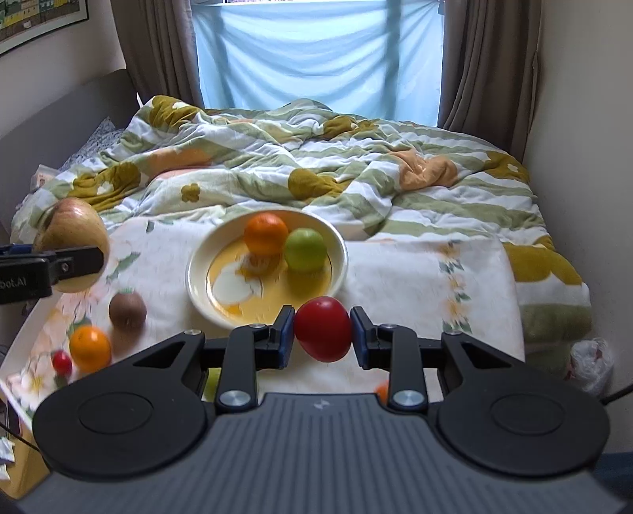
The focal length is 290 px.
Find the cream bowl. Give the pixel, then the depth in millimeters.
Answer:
(197,273), 344 millimeters

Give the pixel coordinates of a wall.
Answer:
[585, 157]

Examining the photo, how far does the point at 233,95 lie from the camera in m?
1.47

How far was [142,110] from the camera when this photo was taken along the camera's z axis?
3.269 ft

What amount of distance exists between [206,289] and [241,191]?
0.51 meters

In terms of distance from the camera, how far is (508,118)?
1.06 m

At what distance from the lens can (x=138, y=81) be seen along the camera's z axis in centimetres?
125.8

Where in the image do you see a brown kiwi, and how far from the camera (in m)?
[127, 311], 0.288 m

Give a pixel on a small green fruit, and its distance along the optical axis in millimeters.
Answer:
(304, 249), 342 millimeters

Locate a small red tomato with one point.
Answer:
(62, 361)

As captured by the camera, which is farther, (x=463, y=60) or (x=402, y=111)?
(x=402, y=111)

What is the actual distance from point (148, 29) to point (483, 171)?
1.69 m

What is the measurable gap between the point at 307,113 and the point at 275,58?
1.557 ft

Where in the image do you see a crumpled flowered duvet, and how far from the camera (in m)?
[316,157], 0.975 m

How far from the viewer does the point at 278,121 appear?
1153mm

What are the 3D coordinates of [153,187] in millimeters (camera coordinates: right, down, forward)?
(-534, -179, 827)

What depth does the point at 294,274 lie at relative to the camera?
361 millimetres

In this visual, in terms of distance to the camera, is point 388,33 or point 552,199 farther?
point 388,33

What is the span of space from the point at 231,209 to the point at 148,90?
1.20 metres

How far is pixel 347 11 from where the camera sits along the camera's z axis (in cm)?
107.5

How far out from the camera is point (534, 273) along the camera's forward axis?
0.45 meters

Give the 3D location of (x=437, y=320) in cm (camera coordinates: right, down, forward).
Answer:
(13.3, 8.7, 31.0)

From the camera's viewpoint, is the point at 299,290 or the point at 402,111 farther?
the point at 402,111
